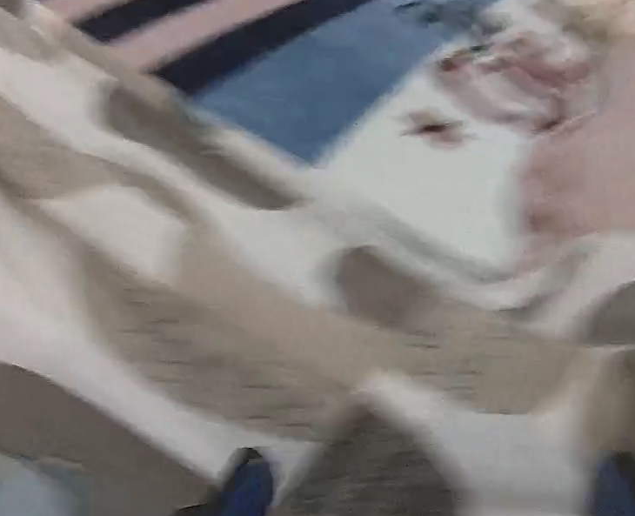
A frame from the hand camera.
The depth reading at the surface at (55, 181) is 0.177 metres.
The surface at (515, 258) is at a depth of 0.234 metres.
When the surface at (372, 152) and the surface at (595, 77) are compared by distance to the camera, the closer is the surface at (372, 152).
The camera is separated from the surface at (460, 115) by 0.312 metres.
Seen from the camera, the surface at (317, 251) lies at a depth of 0.202 metres.
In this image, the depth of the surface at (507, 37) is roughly 0.446 metres.
